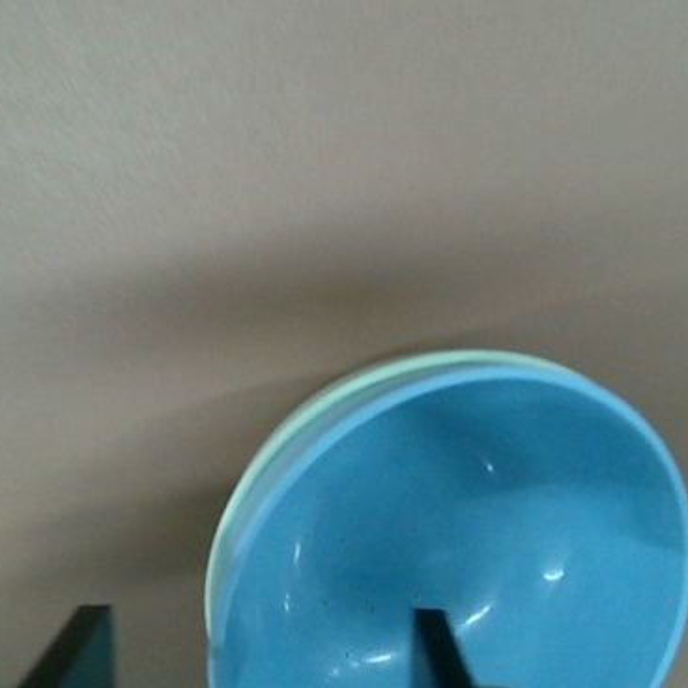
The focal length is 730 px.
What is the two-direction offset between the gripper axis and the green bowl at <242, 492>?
0.3 inches to the left; 1.1 inches up
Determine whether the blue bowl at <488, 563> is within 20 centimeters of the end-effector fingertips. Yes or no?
yes
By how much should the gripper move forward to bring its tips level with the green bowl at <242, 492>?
1.1 inches
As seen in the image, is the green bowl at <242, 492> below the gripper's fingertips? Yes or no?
no
